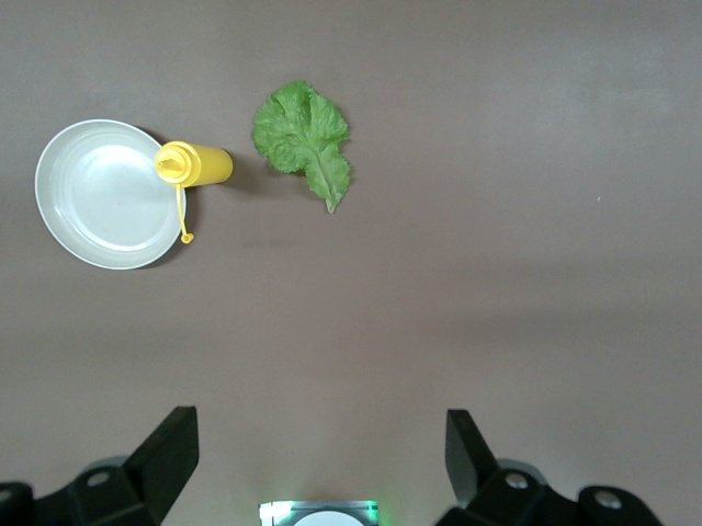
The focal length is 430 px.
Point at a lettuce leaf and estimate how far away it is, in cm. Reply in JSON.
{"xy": [305, 137], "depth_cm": 56.1}
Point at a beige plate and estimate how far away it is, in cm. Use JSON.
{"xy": [99, 193], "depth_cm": 58.9}
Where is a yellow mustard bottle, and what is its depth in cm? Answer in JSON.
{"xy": [197, 164], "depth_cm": 45.0}
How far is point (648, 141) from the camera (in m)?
0.569
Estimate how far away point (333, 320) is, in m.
0.636
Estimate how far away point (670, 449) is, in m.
0.678
